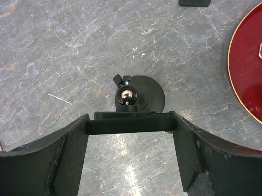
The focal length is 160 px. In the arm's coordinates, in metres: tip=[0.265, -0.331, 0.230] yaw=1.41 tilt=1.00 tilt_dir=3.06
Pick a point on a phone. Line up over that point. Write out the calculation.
Phone: at (131, 123)
Spot straight below the gripper: (131, 118)
Error right in the picture ≈ 0.003 m
Error up in the picture ≈ -0.004 m
Picture right, in the arm's axes = (cos(yaw), sin(yaw)) = (cos(1.41), sin(1.41)) = (0.160, 0.987)
Picture up, in the arm's axes = (-sin(yaw), cos(yaw)) = (-0.987, 0.160)
Move = error right · picture right + error up · picture up = 0.003 · (0.160, 0.987) + (-0.004) · (-0.987, 0.160) = (0.004, 0.002) m
New position = tip + move = (0.265, -0.331) + (0.004, 0.002) = (0.269, -0.329) m
Length of the move = √(0.004² + 0.002²) = 0.004 m
Lined up to begin with (within 0.02 m)? 0.004 < 0.02, so yes
